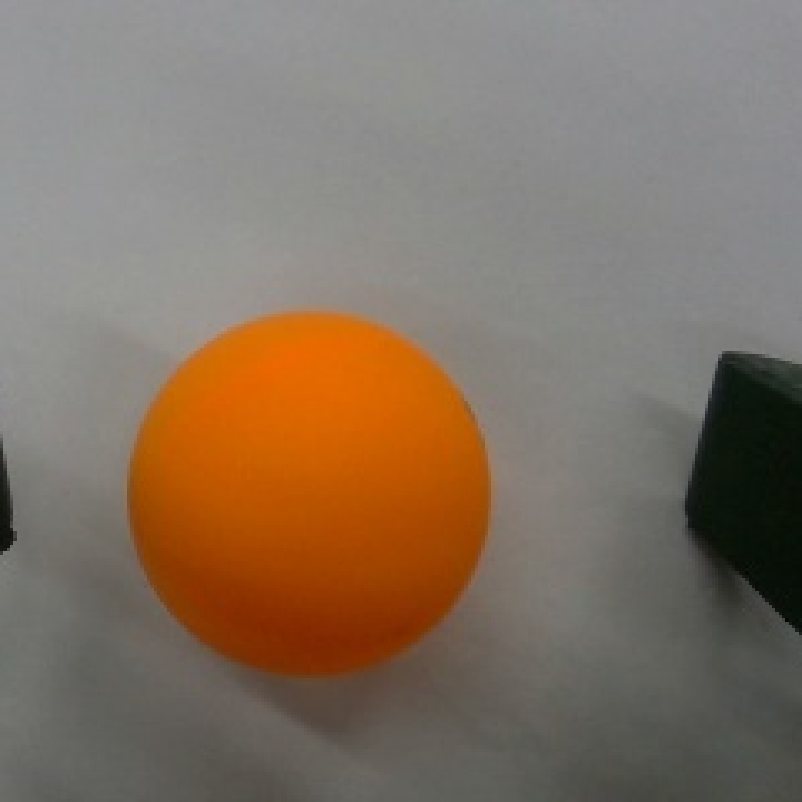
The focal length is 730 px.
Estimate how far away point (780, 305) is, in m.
0.103
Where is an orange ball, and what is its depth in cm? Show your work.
Pixel: (309, 462)
Endpoints: (131, 494), (489, 494)
Apparent size = 489 - 131 = 358 px
True size ~ 3.8 cm
Depth = focal length * true size / apparent size = 730 * 3.8 / 358 = 7.7 cm
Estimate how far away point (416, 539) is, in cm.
7.2
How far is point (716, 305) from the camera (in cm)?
10.4
